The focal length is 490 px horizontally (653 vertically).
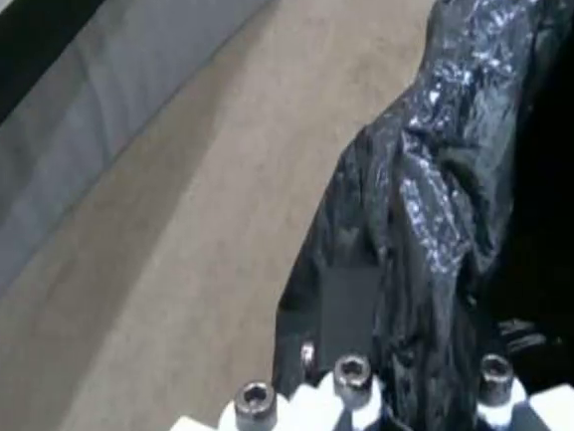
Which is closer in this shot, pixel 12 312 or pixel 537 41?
pixel 537 41

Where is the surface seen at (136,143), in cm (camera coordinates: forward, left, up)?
(71.0, 20.5, 7.3)

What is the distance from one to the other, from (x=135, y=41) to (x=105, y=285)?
23.2cm

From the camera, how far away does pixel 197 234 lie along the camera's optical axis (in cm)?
62.4

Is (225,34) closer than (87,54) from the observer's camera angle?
No

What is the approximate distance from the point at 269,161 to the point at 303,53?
190mm

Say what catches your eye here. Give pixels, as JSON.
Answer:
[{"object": "crumpled liner", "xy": [442, 189]}]

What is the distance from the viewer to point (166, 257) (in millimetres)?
608

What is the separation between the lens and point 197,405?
1.671 feet

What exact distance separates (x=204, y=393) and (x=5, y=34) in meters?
0.297

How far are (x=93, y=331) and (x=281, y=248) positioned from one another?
8.73 inches

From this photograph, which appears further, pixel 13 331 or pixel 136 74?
pixel 136 74

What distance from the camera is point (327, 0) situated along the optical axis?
0.872 meters

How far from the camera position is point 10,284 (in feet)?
1.941

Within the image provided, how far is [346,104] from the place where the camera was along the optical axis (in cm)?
73.4

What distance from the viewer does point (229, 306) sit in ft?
1.864

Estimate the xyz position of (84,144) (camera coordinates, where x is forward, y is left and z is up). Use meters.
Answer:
(0.626, 0.242, 0.063)

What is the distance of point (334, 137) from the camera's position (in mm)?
694
